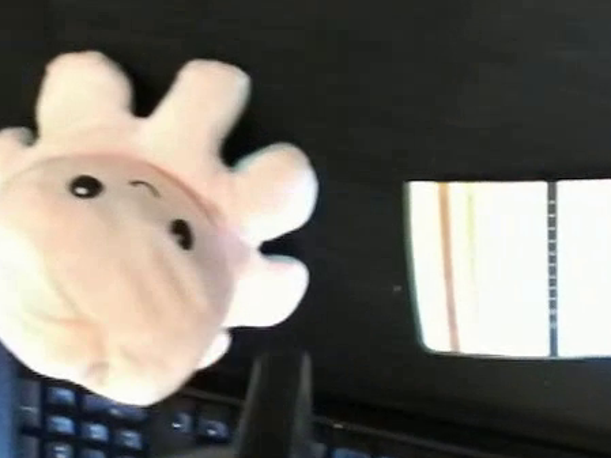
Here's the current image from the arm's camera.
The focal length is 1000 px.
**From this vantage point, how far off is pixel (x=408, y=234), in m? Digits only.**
0.484

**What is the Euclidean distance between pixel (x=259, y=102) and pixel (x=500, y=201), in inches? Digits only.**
4.8

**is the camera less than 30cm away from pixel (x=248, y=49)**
no

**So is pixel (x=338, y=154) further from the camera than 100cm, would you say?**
no

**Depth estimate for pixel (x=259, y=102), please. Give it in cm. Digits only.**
47.0

